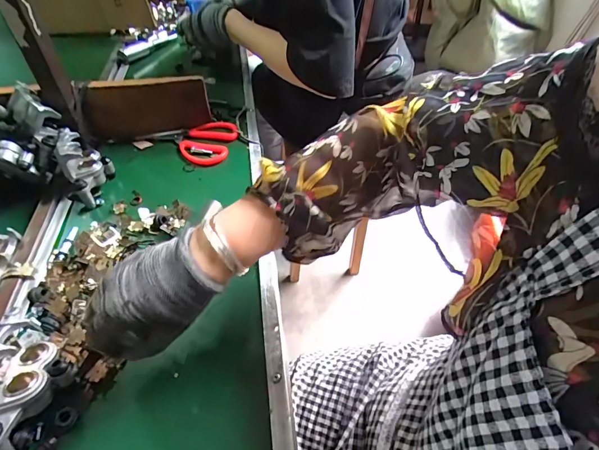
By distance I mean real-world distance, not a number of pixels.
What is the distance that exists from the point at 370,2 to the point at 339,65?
0.542 feet

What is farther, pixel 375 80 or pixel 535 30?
pixel 535 30

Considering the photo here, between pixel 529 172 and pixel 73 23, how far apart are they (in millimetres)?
1091

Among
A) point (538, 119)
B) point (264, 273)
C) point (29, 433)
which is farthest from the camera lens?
point (264, 273)

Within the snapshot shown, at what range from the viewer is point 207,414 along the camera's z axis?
0.341m

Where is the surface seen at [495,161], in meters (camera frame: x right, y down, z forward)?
(0.129, -0.042, 0.241)

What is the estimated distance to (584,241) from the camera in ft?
0.606

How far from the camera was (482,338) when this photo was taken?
0.219 meters

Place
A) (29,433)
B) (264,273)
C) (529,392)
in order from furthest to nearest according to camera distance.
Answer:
(264,273) → (29,433) → (529,392)

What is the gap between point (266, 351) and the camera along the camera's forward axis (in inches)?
14.85

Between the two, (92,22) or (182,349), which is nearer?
(182,349)

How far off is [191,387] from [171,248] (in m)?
0.146

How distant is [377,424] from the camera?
35.2 centimetres

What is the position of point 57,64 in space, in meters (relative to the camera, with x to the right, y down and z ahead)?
(-0.333, -0.221, 0.506)

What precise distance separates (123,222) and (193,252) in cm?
25.7

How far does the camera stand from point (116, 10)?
89.1 cm

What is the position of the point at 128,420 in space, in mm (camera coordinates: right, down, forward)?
(-156, 178, 335)

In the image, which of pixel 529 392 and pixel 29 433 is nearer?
pixel 529 392

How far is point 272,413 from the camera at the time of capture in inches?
13.35

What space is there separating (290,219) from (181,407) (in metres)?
0.207

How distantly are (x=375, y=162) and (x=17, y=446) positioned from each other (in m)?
0.386

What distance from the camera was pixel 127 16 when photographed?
903 millimetres

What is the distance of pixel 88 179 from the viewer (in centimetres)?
50.5
